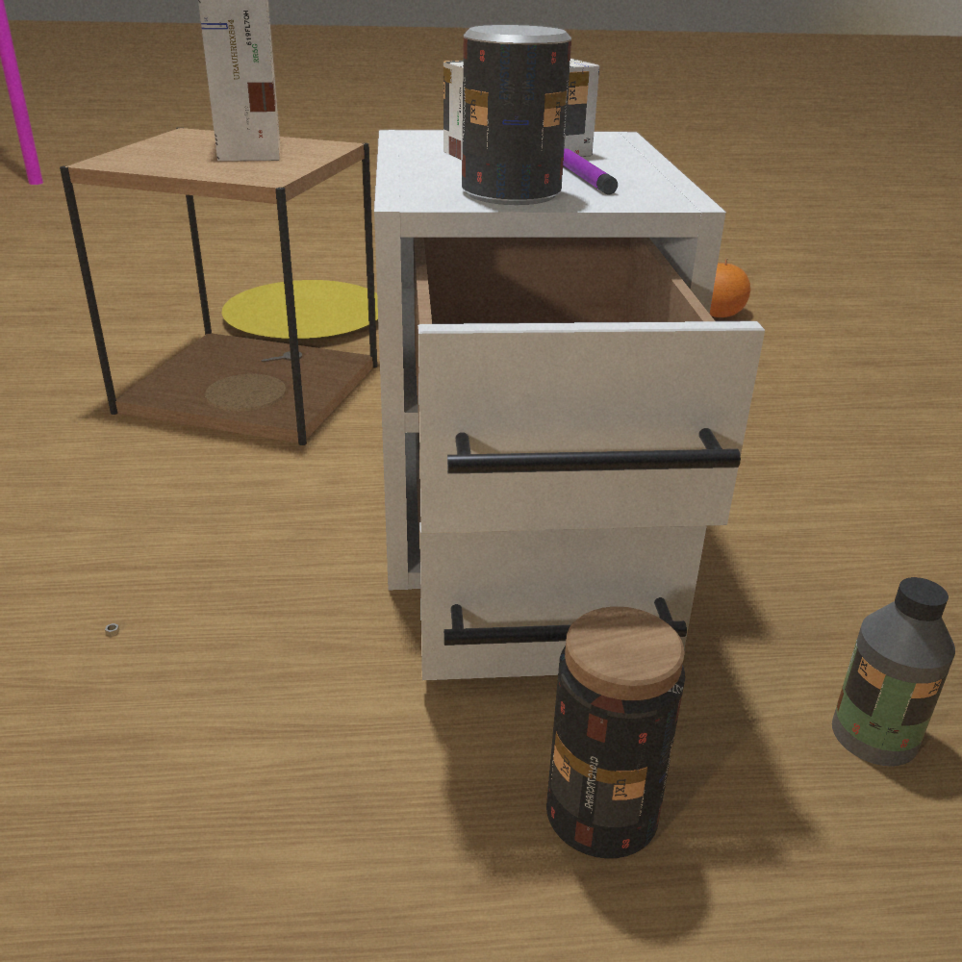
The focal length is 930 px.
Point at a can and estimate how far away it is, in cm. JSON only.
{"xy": [514, 113], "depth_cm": 62.7}
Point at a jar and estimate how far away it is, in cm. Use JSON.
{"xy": [614, 730], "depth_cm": 51.9}
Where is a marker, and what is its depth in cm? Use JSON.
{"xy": [590, 172], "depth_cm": 71.0}
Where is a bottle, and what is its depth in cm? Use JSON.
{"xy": [896, 675], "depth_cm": 61.4}
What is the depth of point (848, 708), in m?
0.654
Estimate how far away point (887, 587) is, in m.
0.829
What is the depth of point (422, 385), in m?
0.525
